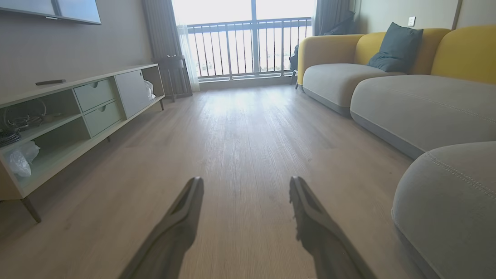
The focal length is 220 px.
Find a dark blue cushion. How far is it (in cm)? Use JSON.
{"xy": [394, 59], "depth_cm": 164.0}
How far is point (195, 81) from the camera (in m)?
3.277
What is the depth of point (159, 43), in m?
2.985
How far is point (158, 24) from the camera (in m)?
2.894
